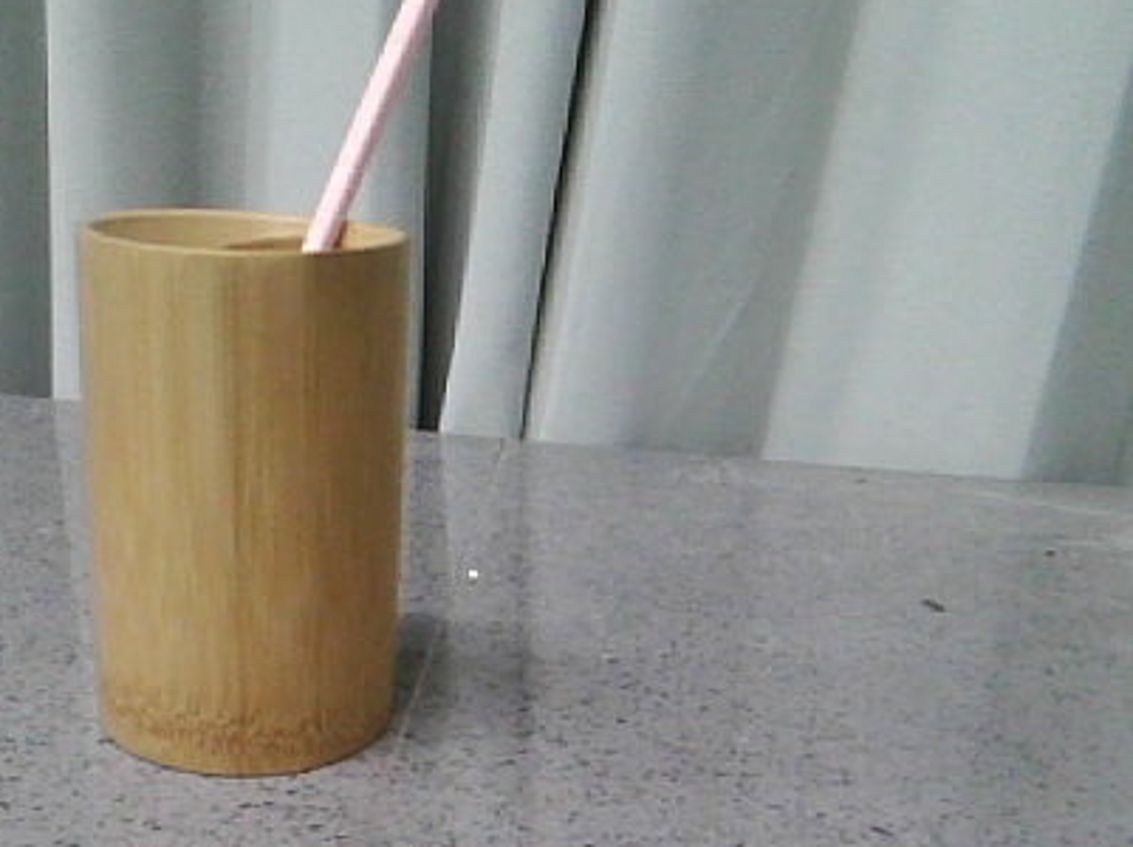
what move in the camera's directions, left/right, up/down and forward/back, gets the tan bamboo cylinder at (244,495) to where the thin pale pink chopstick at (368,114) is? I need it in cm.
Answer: right: 2.7, up: 10.2, forward: 4.2
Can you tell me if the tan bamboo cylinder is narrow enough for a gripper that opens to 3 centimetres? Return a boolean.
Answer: False
